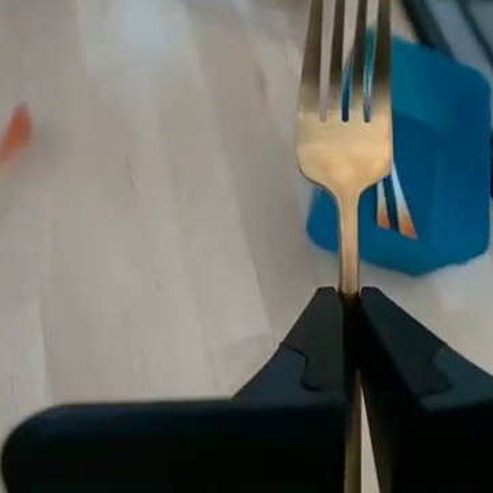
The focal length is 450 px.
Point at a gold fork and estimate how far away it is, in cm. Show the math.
Position in the image: (343, 145)
Edge pixels: (297, 150), (390, 150)
Size in the image = 390 - 297 = 93 px
True size ≈ 2.3 cm
Depth = focal length * true size / size in the image = 450 * 2.3 / 93 = 11.1 cm
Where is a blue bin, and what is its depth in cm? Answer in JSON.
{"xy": [440, 89], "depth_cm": 40.0}
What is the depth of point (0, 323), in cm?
26.5
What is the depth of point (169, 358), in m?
0.284
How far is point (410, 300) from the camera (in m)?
0.351
